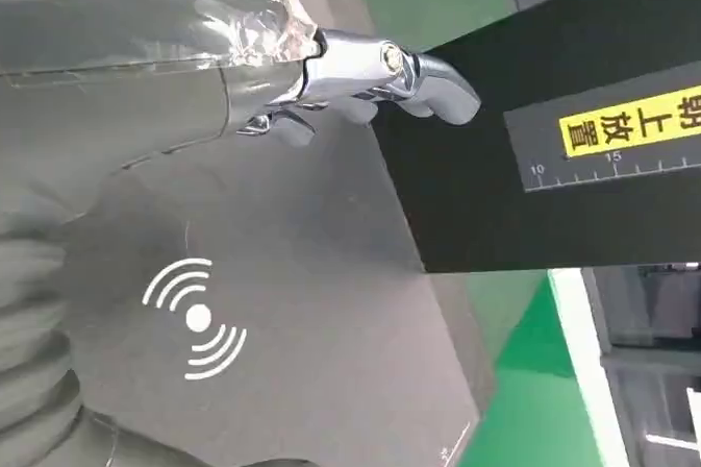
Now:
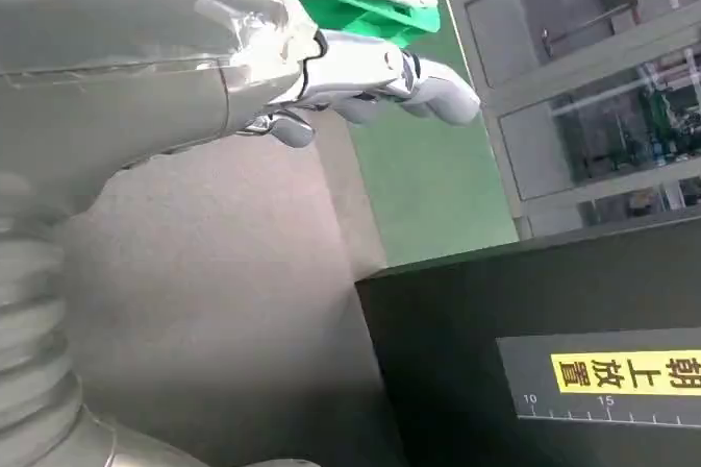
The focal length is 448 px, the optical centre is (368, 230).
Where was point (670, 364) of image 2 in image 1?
[682, 104]
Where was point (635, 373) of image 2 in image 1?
[645, 122]
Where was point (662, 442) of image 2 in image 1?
[667, 187]
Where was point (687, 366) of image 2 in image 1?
[700, 102]
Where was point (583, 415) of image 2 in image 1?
[590, 176]
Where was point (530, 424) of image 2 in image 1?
[538, 196]
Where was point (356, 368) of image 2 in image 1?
[364, 167]
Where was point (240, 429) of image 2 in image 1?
[255, 211]
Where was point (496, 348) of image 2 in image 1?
[503, 123]
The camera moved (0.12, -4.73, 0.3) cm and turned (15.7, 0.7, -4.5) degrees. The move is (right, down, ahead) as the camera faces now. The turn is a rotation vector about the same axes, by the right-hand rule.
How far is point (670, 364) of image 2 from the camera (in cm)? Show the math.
In image 1: (682, 104)
Lens distortion: small
Corrected for the turn = (682, 104) rotated by (-15.7, -0.7, 4.5) degrees = (668, 254)
Parallax in y = 254 - 364 = -110 px
Pixels from centre = 254 - 230 = 24 px
Depth = (focal length · move down - pixels from centre · move ahead) / parallax = (448 · (-4.73) - 24 · 0.3) / (-110) = (-2119.04 - 7.2) / (-110) = -2126.24 / (-110) = 19.3 cm
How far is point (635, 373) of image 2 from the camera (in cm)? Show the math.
In image 1: (645, 122)
Lens distortion: small
Corrected for the turn = (645, 122) rotated by (-15.7, -0.7, 4.5) degrees = (634, 268)
Parallax in y = 268 - 373 = -105 px
Pixels from centre = 268 - 230 = 38 px
Depth = (focal length · move down - pixels from centre · move ahead) / parallax = (448 · (-4.73) - 38 · 0.3) / (-105) = (-2119.04 - 11.4) / (-105) = -2130.44 / (-105) = 20.3 cm
